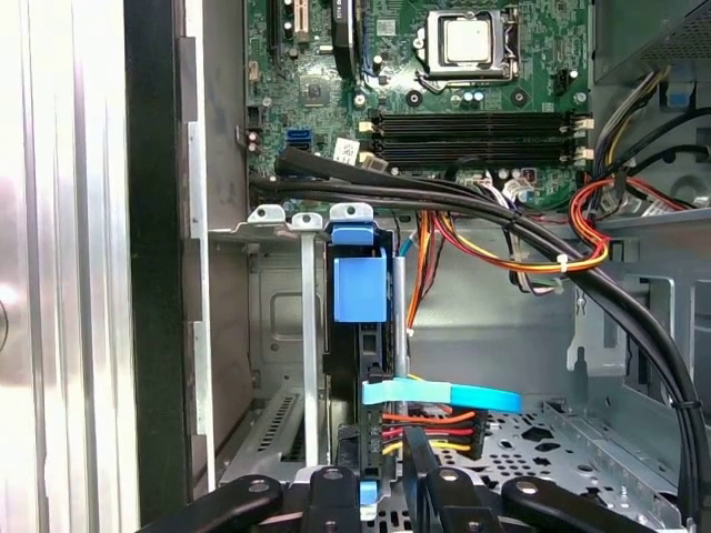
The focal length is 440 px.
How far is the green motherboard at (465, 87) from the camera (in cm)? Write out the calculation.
Actual span ≈ 24.4 cm
Edges: (248, 87), (587, 87)
Span in pixels = 587 - 248 = 339 px
Distance = focal length × actual span / span in pixels = 440 × 24.4 / 339 = 31.7 cm
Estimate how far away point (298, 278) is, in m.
0.333
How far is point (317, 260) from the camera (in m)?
0.187
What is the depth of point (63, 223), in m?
0.336
